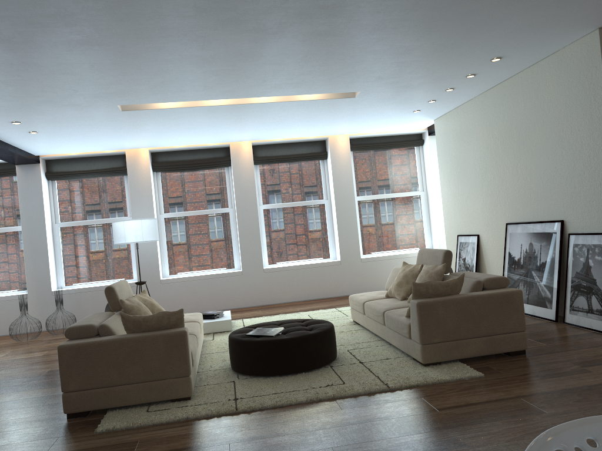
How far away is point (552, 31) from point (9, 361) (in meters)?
7.31

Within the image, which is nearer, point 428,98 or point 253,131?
point 428,98

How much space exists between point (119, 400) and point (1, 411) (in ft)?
3.98

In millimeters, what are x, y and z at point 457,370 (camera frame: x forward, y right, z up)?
(4339, 1304, -1206)

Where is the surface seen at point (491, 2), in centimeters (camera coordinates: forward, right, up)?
(422, 154, 181)

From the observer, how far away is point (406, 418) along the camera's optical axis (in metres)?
3.44

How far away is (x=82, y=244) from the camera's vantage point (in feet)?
30.9

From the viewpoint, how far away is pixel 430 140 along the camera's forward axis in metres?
10.1

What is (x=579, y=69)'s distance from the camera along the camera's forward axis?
213 inches

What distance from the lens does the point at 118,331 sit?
444 centimetres

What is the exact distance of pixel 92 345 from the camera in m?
4.11

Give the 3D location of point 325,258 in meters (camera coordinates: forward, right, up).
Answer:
(10.05, 0.47, -0.64)

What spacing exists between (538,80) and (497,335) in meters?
3.23

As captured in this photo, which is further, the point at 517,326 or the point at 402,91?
the point at 402,91

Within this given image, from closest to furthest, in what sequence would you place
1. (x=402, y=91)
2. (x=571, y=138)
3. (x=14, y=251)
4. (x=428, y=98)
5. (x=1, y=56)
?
(x=1, y=56), (x=571, y=138), (x=402, y=91), (x=428, y=98), (x=14, y=251)

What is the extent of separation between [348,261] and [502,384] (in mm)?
5917

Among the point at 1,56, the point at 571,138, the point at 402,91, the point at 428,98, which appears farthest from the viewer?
the point at 428,98

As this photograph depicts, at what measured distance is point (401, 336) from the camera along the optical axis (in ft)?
16.5

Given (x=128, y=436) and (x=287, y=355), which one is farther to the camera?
(x=287, y=355)

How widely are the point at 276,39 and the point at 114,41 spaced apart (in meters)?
1.36

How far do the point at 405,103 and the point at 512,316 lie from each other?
3.91 m

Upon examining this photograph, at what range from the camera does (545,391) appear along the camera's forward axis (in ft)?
12.1

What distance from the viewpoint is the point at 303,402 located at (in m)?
3.94
